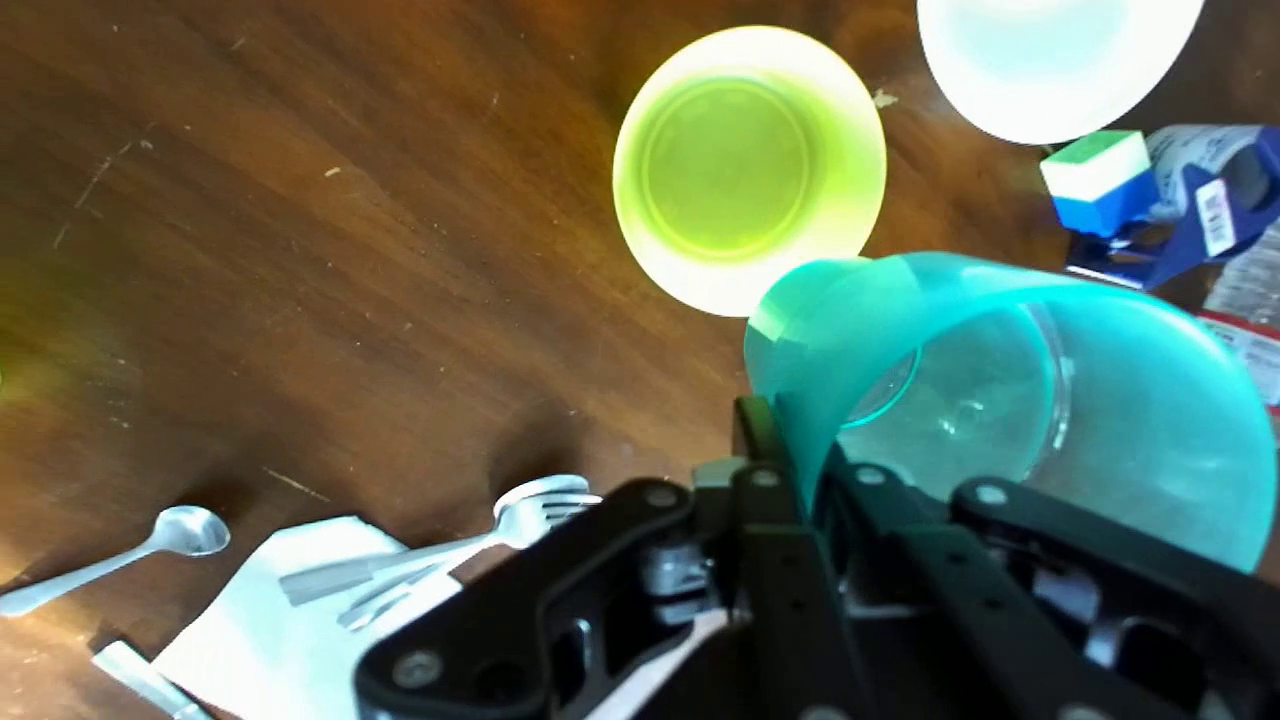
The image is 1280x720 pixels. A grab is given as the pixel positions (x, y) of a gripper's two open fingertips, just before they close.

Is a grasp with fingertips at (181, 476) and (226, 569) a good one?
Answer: Yes

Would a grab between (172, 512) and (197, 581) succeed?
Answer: No

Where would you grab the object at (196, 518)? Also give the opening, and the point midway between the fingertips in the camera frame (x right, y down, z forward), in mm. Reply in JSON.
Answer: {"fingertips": [[179, 479], [229, 565]], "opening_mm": 53, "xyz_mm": [-222, 79, 369]}

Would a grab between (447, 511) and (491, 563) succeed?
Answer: Yes

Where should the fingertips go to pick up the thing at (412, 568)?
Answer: [[461, 484], [519, 563]]

